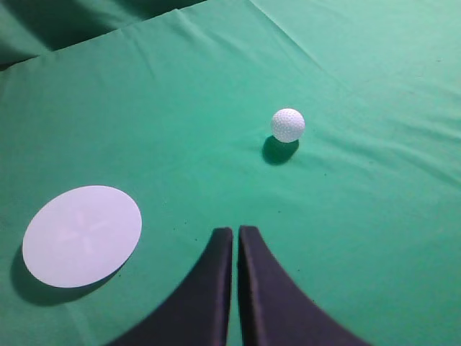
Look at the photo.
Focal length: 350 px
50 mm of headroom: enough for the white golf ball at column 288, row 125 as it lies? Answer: Yes.
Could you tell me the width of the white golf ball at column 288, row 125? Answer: The estimated width of the white golf ball at column 288, row 125 is 38 mm.
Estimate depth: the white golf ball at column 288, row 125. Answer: By my estimate, the white golf ball at column 288, row 125 is 402 mm from the camera.
